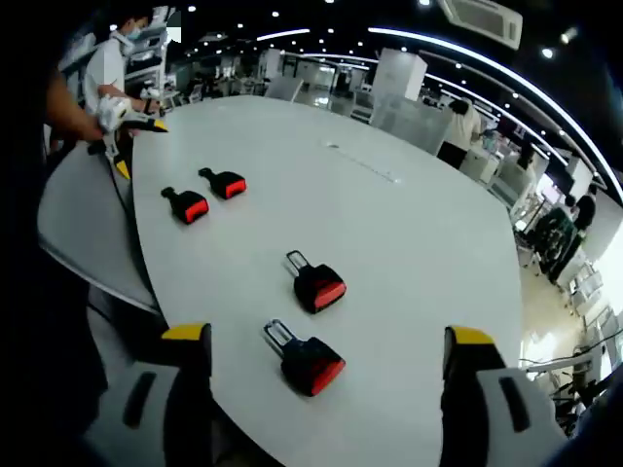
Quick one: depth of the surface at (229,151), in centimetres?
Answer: 64.8 centimetres
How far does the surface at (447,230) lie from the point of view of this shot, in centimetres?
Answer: 40.3 centimetres
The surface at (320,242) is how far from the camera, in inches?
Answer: 13.4 inches
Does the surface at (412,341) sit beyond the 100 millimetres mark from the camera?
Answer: yes
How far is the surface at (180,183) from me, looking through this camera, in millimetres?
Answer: 483 millimetres
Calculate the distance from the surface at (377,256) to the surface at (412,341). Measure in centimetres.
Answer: 15.0 centimetres
